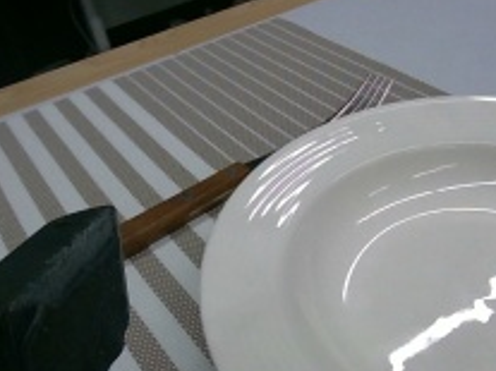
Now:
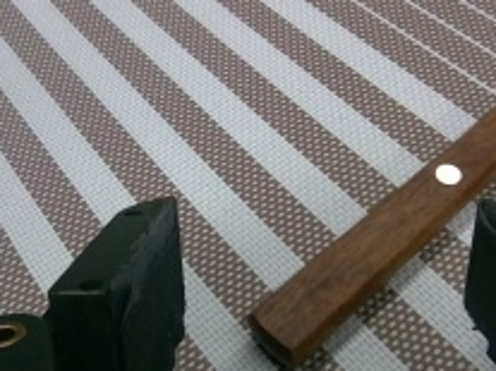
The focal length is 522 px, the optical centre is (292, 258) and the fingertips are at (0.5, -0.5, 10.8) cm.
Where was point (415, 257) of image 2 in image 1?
[167, 236]
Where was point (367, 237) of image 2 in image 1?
[139, 220]
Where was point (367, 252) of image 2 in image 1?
[137, 228]
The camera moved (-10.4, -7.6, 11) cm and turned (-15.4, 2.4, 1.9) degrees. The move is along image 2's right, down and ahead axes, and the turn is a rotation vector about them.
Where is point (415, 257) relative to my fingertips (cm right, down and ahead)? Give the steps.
Match in image 1: (167, 236)
Lens distortion: small
Corrected for the turn = (167, 236) rotated by (15.4, -2.4, -1.9) degrees = (134, 94)
Shift in x = 134 − 415 = -281 px
Pixels from centre = 134 − 292 = -158 px
Depth = (focal length × move right − pixels from centre × move ahead) ÷ shift = (522 × (-10.4) − (-158) × 11) ÷ (-281) = (-5428.8 − (-1738)) ÷ (-281) = -3690.8 ÷ (-281) = 13.1 cm
Right of the camera = (x − centre x) × depth ÷ focal length = (415 − 292) × 13.1 ÷ 522 = 3.1 cm
Down from the camera = (y − centre y) × depth ÷ focal length = (257 − 258) × 13.1 ÷ 522 = 0.0 cm
From the fingertips = (right, down, depth) − fingertips = (3.1, 0.0, 13.1) − (0.5, -0.5, 10.8) = (2.6, 0.5, 2.3) cm
Between the fingers? no
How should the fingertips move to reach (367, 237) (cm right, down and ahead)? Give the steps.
Match in image 1: (139, 220)
Lens distortion: small
Corrected for the turn = (139, 220) rotated by (15.4, -2.4, -1.9) degrees = (102, 77)
Shift in x = 102 − 367 = -265 px
Pixels from centre = 102 − 292 = -190 px
Depth = (focal length × move right − pixels from centre × move ahead) ÷ shift = (522 × (-10.4) − (-190) × 11) ÷ (-265) = (-5428.8 − (-2090)) ÷ (-265) = -3338.8 ÷ (-265) = 12.6 cm
Right of the camera = (x − centre x) × depth ÷ focal length = (367 − 292) × 12.6 ÷ 522 = 1.8 cm
Down from the camera = (y − centre y) × depth ÷ focal length = (237 − 258) × 12.6 ÷ 522 = -0.5 cm
From the fingertips = (right, down, depth) − fingertips = (1.8, -0.5, 12.6) − (0.5, -0.5, 10.8) = (1.3, 0.0, 1.8) cm
Between the fingers? no
